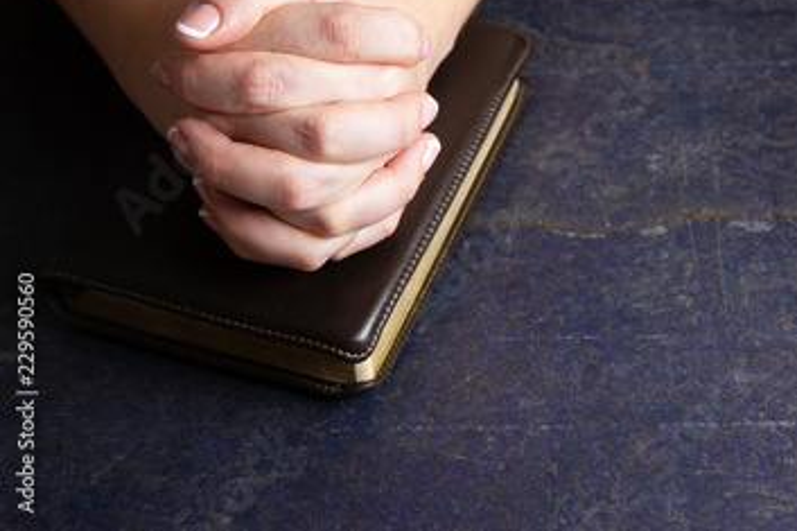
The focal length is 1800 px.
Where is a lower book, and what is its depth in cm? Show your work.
Location: (285, 306)
Edge pixels: (77, 324), (515, 120)
Span in pixels = √((515 − 77)² + (324 − 120)²) = 483 px
Physical span ≈ 16.5 cm
Distance from the camera = focal length × physical span ÷ span in pixels = 1800 × 16.5 ÷ 483 = 61.5 cm
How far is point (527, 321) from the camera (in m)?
0.630
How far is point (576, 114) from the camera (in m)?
0.697
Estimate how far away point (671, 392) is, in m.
0.607
